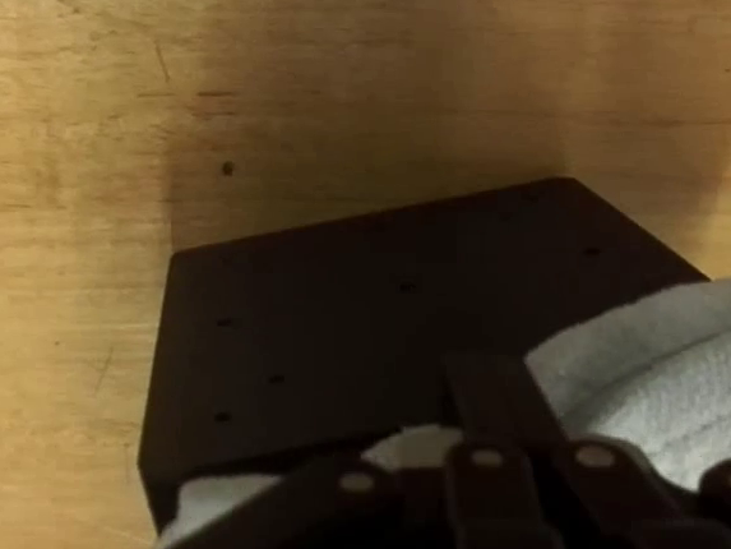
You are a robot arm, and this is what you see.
Question: Measure how much further back point (331, 91) is relative to point (327, 342). (in inches)
Answer: Approximately 2.5 inches

Question: How much farther into the scene does point (438, 82) lie than point (494, 428) in inches?
Answer: Approximately 6.6 inches

Question: Is point (137, 227) farther from the camera than point (620, 261)? Return a boolean.
Answer: True

Question: How far does point (142, 533) lie from the point of view of this shot in inches?
Answer: Approximately 13.5 inches

Question: Straight-line distance, point (331, 91) to point (327, 342) in inches?
Answer: Approximately 3.9 inches

